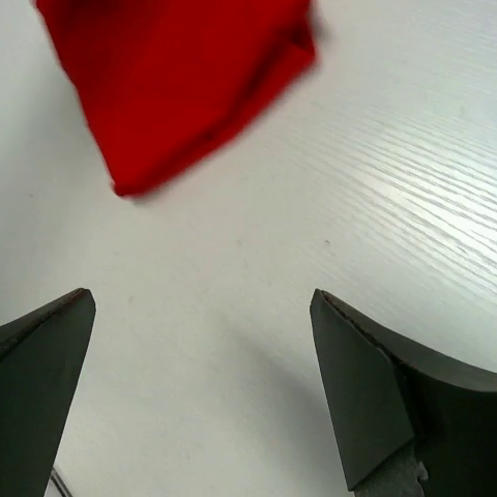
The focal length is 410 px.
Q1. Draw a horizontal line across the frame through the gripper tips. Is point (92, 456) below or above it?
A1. below

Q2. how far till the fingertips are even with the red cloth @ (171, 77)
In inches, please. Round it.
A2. 10 inches

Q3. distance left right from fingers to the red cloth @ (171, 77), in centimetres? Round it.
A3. left: 4 centimetres

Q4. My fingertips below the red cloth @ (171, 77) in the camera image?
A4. yes

